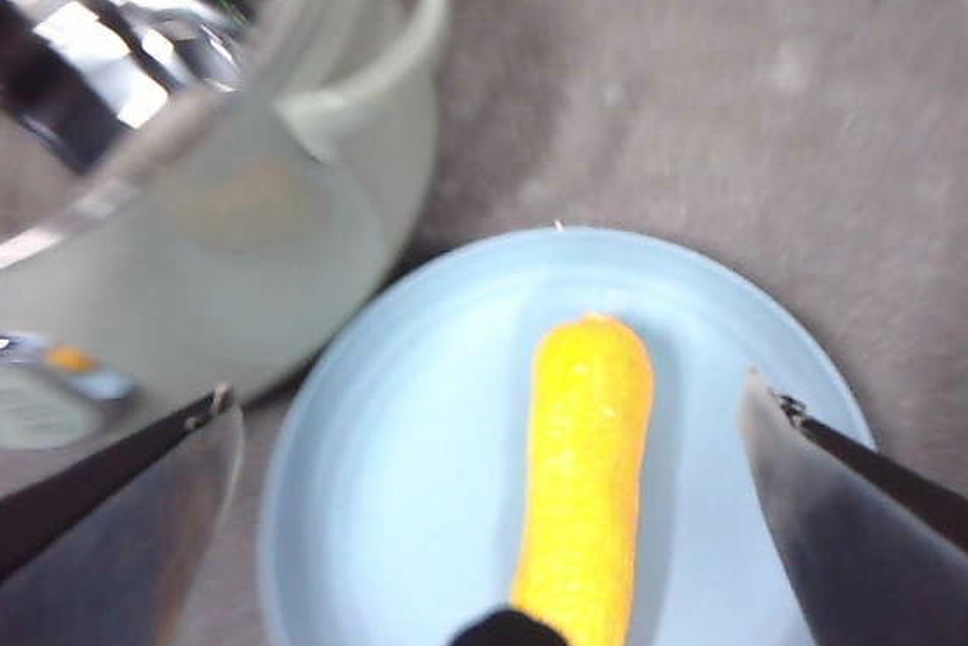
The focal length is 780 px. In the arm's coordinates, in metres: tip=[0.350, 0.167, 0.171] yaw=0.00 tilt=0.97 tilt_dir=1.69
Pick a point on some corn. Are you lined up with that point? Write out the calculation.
Corn: pixel (585, 477)
Where the gripper would land if it went straight down: (561, 567)
Error right in the image ≈ 0.009 m
Error up in the image ≈ 0.025 m
Image right, in the arm's axes = (cos(yaw), sin(yaw)) = (cos(0.00), sin(0.00)) = (1.000, 0.000)
Image up, in the arm's axes = (-sin(yaw), cos(yaw)) = (0.000, 1.000)
Move = error right · image right + error up · image up = 0.009 · (1.000, 0.000) + 0.025 · (0.000, 1.000) = (0.009, 0.025) m
Target = tip + move = (0.350, 0.167) + (0.009, 0.025) = (0.359, 0.192) m
Length of the move = √(0.009² + 0.025²) = 0.027 m
Lined up (within 0.02 m)? 0.027 ≥ 0.02, so no
